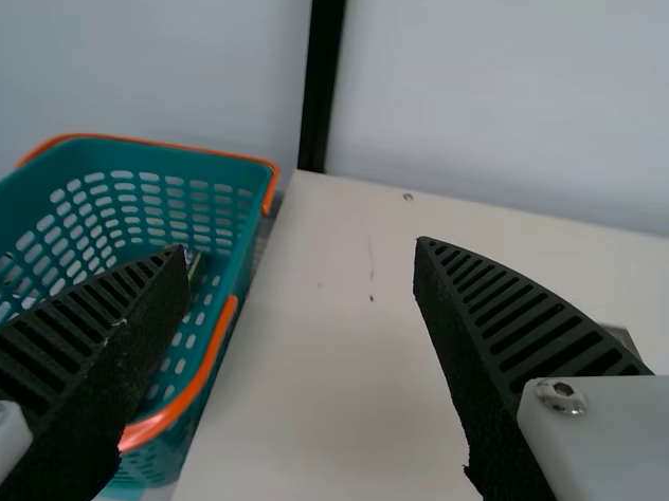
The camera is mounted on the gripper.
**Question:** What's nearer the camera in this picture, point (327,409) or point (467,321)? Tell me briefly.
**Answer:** It looks like point (467,321) is nearer.

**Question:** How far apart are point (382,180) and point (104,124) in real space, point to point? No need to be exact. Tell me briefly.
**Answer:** It comes to 18 inches.

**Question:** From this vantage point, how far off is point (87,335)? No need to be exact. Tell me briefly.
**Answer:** It's roughly 3 inches from the lens.

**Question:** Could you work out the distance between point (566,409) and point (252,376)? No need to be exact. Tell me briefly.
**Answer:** Roughly 12 inches in a straight line.

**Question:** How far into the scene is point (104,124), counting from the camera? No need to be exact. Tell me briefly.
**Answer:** I'd estimate 26 inches.

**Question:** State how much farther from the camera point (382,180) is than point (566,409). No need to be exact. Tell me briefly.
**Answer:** Looks like 24 inches.

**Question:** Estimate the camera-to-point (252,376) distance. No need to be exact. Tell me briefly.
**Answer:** Estimated at 14 inches.

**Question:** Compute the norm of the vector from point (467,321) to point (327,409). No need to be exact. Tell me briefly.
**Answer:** Estimated: 11 inches.

